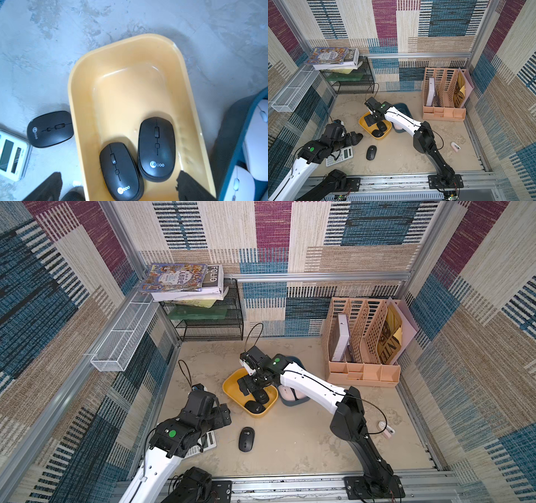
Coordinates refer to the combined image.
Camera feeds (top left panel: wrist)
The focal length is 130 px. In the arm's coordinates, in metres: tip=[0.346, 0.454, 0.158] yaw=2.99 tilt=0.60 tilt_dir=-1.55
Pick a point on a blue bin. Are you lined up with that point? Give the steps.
Blue bin: at (229, 124)
Spot straight below the gripper: (128, 153)
Error right in the picture: about 0.146 m
Error up in the picture: about 0.044 m
Picture right, in the arm's axes = (cos(yaw), sin(yaw)) = (cos(2.99), sin(2.99)) = (-0.989, 0.151)
Picture up, in the arm's axes = (-sin(yaw), cos(yaw)) = (-0.151, -0.989)
Move = error right * picture right + error up * picture up = 0.146 * (-0.989, 0.151) + 0.044 * (-0.151, -0.989) = (-0.151, -0.021) m
New position = tip + move = (0.346, 0.454) + (-0.151, -0.021) = (0.195, 0.433) m
Length of the move = sqrt((-0.151)^2 + (-0.021)^2) = 0.152 m
Lined up (within 0.02 m)? 0.152 >= 0.02, so no
